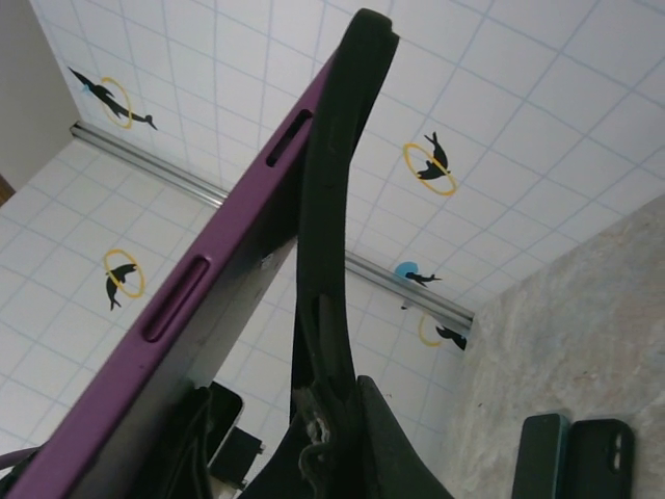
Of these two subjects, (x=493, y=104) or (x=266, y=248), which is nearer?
(x=266, y=248)

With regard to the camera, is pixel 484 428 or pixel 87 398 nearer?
pixel 87 398

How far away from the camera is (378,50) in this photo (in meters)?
0.095

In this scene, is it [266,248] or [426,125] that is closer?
[266,248]

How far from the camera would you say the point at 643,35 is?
365mm

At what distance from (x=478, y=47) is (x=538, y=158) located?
16.5 cm

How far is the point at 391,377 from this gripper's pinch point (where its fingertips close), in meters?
0.753

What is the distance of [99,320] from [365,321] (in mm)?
507

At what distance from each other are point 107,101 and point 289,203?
85.8 cm

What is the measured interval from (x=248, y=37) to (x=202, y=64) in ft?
0.369

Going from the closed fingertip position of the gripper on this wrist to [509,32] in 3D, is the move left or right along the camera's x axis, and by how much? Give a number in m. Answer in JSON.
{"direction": "right", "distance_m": 0.174}

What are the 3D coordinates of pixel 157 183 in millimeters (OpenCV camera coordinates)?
(-389, -145, 880)

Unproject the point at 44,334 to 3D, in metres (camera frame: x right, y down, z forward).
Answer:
(-0.515, 0.148, 0.709)

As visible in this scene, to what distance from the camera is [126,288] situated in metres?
0.774

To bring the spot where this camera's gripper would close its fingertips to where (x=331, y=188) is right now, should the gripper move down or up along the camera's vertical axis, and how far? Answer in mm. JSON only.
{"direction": "up", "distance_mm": 47}

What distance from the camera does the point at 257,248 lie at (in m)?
0.093

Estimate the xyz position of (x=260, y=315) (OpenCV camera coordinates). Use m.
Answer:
(-0.151, 0.130, 0.807)

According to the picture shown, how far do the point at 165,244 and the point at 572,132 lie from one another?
728 millimetres

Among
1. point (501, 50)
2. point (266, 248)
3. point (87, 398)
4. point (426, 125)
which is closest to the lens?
point (87, 398)

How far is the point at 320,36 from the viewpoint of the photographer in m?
0.499

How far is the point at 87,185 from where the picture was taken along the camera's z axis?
0.842 m

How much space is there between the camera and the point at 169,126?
0.770m

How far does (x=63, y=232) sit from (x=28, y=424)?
349 mm

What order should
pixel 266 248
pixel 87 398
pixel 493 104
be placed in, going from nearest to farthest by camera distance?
pixel 87 398 → pixel 266 248 → pixel 493 104

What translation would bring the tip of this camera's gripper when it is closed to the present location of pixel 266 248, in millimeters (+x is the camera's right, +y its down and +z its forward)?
(-20, -35, 9)

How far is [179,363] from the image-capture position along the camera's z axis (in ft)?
0.258

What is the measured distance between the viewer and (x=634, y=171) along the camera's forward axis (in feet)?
1.543
